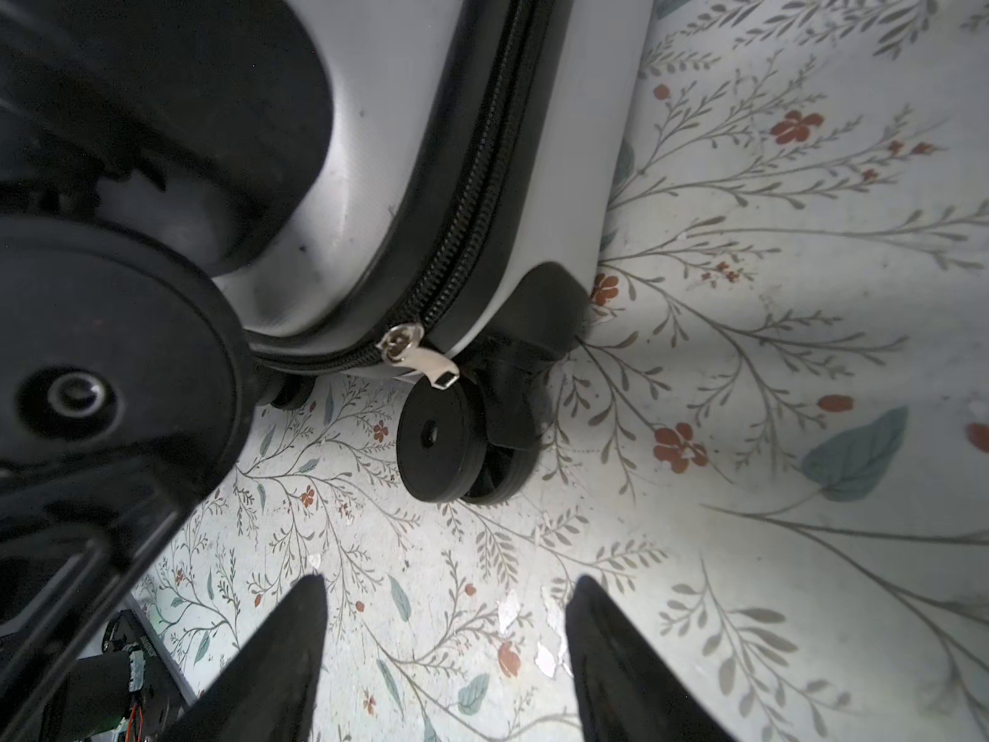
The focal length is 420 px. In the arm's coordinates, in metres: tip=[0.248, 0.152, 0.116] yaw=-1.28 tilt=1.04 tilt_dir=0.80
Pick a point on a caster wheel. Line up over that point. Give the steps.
Caster wheel: pixel (49, 359)
Spot straight below the gripper: (607, 571)
Offset right in the picture ≈ -0.021 m
Offset up in the picture ≈ 0.038 m
Picture right, in the arm's axes = (cos(yaw), sin(yaw)) = (cos(-1.28), sin(-1.28)) = (0.287, -0.958)
Picture up, in the arm's axes = (-sin(yaw), cos(yaw)) = (0.958, 0.287)
Move = offset right × picture right + offset up × picture up = -0.021 × (0.287, -0.958) + 0.038 × (0.958, 0.287) = (0.030, 0.031) m
New position = tip + move = (0.248, 0.152) + (0.030, 0.031) = (0.278, 0.183) m
Length of the move = √(0.030² + 0.031²) = 0.043 m
Lined up before the move (within 0.02 m)? 0.043 ≥ 0.02, so no
